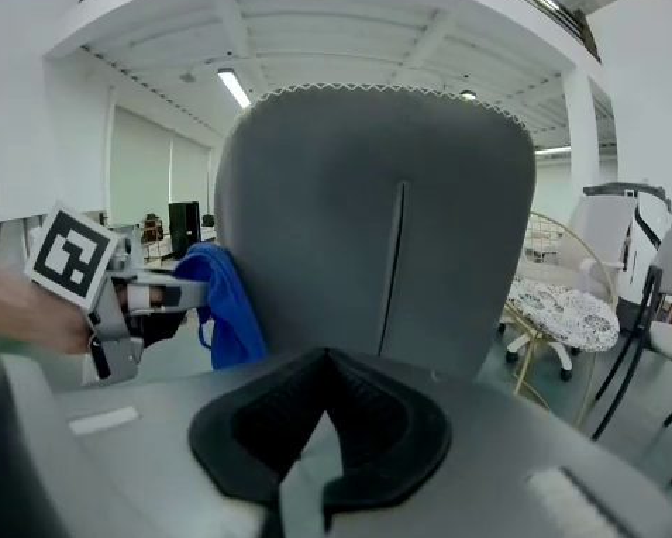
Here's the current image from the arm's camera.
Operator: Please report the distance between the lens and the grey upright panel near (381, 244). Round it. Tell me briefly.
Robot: Estimated at 19 centimeters.
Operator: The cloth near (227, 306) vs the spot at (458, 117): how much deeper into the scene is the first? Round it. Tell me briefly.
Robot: Looks like 6 centimeters.
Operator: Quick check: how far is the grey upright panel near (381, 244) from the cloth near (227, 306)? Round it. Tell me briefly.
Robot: They're about 16 centimeters apart.
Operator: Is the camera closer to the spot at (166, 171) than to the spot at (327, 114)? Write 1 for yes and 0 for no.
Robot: 0
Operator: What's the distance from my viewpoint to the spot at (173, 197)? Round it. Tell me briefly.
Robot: The camera is 367 centimeters from the spot at (173, 197).
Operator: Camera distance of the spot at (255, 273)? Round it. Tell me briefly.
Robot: 20 centimeters or so.
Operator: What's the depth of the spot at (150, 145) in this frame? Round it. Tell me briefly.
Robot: 269 centimeters or so.
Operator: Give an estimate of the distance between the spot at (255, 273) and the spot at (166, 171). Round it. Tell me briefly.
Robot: Estimated: 497 centimeters.
